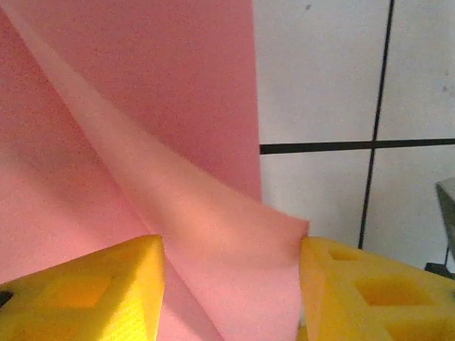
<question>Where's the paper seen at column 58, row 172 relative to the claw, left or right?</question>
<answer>For the paper seen at column 58, row 172, it's left.</answer>
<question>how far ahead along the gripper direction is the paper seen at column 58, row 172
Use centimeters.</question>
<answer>Approximately 1.6 cm.</answer>
